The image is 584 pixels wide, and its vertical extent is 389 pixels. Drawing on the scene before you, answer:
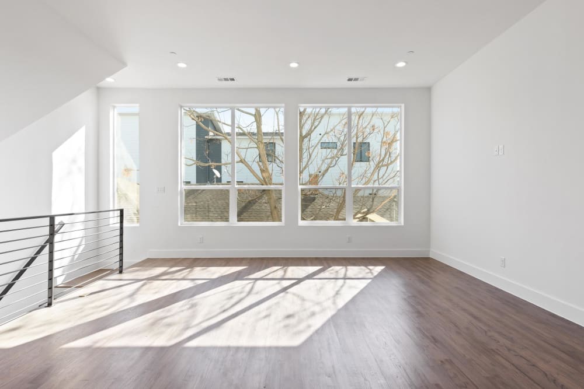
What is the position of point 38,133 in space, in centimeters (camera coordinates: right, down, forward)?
(-363, -87, 427)

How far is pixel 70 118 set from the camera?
4844 millimetres

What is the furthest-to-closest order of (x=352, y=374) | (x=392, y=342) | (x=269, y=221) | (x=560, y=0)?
1. (x=269, y=221)
2. (x=560, y=0)
3. (x=392, y=342)
4. (x=352, y=374)

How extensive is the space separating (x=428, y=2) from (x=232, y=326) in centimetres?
359

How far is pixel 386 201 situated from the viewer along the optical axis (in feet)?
18.3

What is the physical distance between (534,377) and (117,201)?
20.1 feet

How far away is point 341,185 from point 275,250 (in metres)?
1.72

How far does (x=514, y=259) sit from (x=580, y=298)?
80cm

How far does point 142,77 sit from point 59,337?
401 centimetres

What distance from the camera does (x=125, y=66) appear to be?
4.36 meters

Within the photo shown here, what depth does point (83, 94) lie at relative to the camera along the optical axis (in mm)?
5090

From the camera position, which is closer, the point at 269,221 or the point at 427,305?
the point at 427,305

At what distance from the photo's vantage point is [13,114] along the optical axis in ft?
10.2

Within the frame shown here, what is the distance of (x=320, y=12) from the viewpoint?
3098mm

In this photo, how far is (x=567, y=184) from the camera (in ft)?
9.02

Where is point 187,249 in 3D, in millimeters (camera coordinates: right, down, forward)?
(-1892, 1007, 5398)

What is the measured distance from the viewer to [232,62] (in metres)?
4.32

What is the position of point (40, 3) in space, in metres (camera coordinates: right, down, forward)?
(-2.42, -1.83, 2.86)

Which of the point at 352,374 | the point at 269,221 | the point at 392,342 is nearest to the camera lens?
the point at 352,374

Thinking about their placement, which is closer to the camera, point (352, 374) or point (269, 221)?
point (352, 374)

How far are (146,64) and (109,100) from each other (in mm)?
1609

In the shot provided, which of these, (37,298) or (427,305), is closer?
(427,305)

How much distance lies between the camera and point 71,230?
16.3 ft
